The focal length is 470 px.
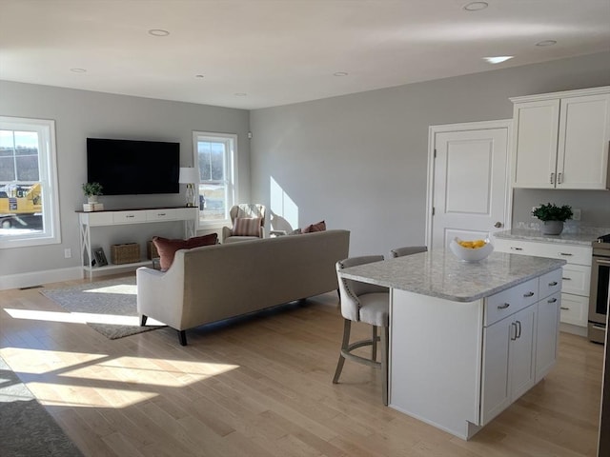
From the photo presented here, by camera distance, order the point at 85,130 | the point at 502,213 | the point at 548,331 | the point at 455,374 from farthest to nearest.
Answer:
the point at 85,130, the point at 502,213, the point at 548,331, the point at 455,374

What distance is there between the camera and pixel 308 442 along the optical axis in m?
2.54

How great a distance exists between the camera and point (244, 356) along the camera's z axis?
147 inches

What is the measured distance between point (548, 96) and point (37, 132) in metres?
6.02

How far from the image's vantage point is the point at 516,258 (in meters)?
3.22

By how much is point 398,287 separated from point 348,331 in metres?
0.82

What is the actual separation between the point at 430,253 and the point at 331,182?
3.73 meters

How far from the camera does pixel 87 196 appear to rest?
652 cm

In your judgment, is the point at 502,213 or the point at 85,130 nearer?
the point at 502,213

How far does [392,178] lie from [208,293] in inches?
128

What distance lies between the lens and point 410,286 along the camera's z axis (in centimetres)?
250

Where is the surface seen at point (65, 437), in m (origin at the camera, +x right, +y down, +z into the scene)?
(-1.31, 1.14, 2.57)

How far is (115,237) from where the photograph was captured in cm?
689

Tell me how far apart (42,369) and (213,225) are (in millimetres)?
4766

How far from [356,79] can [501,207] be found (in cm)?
226

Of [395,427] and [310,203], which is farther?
[310,203]

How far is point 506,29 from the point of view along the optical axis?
3713 mm

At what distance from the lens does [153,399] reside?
302 centimetres

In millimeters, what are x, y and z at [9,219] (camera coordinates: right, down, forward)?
(-3796, -116, 6016)

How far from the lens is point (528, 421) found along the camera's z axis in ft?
9.04

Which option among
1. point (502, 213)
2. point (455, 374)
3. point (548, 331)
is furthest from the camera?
point (502, 213)

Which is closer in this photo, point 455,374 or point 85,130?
point 455,374

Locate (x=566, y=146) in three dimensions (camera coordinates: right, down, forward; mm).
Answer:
(2425, -764, 4348)
